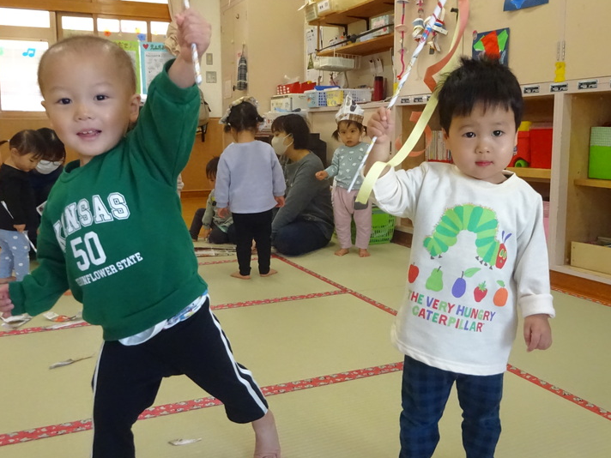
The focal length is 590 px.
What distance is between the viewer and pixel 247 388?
123 centimetres

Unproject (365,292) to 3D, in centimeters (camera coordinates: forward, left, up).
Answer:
(282, -29, -30)

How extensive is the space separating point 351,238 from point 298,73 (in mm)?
2994

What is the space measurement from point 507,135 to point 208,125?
20.5ft

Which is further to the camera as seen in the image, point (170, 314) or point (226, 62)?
point (226, 62)

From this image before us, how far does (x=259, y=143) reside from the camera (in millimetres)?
3167

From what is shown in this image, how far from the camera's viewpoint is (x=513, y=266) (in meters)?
1.13

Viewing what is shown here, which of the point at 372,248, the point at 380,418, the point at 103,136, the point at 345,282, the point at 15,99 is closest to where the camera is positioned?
the point at 103,136

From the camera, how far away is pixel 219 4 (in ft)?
22.9

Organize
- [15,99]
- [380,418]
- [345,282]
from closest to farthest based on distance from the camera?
[380,418], [345,282], [15,99]

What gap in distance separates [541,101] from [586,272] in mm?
1168

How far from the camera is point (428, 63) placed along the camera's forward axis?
3.63m

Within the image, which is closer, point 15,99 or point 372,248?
point 372,248

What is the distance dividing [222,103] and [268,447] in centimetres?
627

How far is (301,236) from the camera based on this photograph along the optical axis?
3721 mm

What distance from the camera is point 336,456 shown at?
1.41 metres

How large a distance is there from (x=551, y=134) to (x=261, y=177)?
1.52 meters

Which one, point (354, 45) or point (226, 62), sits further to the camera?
point (226, 62)

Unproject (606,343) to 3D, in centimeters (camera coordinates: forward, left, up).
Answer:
(211, -108, -41)

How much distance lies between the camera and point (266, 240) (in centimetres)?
316

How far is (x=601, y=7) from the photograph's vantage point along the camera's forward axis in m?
2.55

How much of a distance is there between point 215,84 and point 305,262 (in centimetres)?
422

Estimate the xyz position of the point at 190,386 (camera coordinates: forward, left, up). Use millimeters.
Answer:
(1786, 344, -472)
